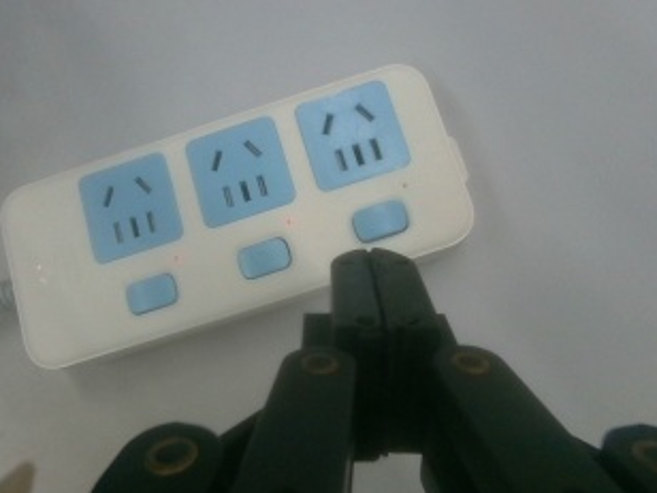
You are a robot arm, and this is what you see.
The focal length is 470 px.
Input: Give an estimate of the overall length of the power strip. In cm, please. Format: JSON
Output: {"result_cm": 16.6}
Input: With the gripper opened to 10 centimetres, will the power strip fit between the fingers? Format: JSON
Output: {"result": true}
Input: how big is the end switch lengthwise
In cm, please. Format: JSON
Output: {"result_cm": 1.8}
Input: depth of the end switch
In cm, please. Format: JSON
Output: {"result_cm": 15.9}
